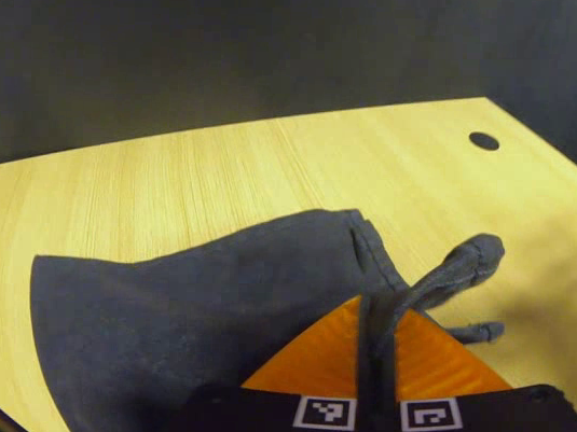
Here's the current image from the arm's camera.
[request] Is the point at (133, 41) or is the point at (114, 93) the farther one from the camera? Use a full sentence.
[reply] In terms of distance to the camera, between the point at (133, 41) and the point at (114, 93) the larger belongs to the point at (114, 93).
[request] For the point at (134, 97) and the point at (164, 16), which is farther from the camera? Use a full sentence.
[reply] Of the two, the point at (134, 97) and the point at (164, 16), the farther is the point at (134, 97).
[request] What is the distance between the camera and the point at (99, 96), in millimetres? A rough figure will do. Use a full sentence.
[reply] From the lens, the point at (99, 96) is about 379 millimeters away.
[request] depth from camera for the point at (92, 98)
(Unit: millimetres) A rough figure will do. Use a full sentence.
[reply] The distance between the lens and the point at (92, 98) is 377 millimeters.
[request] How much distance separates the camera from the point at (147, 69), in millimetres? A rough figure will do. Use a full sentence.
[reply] The camera sees the point at (147, 69) at a depth of 361 millimeters.
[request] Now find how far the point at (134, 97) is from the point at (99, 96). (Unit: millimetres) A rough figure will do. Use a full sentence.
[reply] The actual distance between the point at (99, 96) and the point at (134, 97) is close to 50 millimeters.
